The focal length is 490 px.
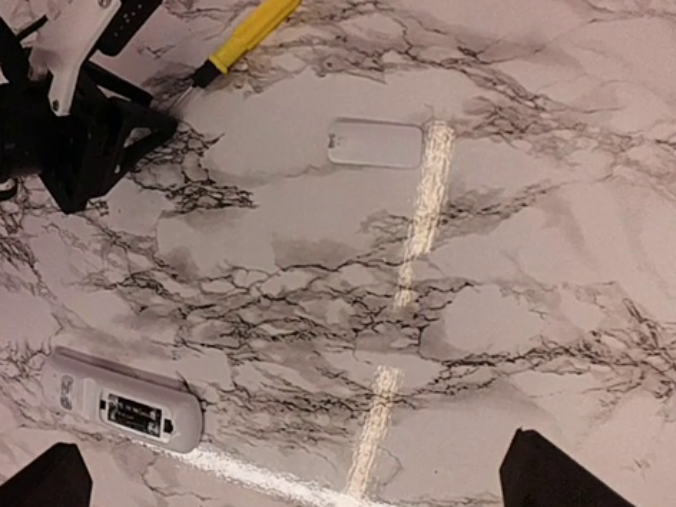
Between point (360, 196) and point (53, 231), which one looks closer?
point (360, 196)

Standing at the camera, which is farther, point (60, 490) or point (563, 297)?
point (563, 297)

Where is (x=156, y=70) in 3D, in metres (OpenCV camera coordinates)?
(-0.139, -0.142, 0.347)

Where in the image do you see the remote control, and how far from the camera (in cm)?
(119, 404), 32.1 cm

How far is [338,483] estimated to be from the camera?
313 millimetres

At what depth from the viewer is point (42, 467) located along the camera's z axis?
7.4cm

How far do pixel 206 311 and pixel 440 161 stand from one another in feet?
0.61

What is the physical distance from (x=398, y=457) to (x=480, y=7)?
1.012ft

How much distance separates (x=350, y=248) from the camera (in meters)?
0.32

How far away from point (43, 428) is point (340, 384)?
265mm

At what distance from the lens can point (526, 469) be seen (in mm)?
91

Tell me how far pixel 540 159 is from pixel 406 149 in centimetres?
8.9

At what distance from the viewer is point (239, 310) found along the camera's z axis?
328 millimetres

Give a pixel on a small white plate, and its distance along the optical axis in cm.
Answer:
(377,142), 31.3 cm

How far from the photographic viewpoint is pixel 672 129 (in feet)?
0.92

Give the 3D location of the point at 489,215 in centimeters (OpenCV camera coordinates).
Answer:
(9.6, -2.3, 30.3)

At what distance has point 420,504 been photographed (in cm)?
30.3

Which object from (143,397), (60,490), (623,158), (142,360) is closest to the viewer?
(60,490)

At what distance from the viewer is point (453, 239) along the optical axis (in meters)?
0.31
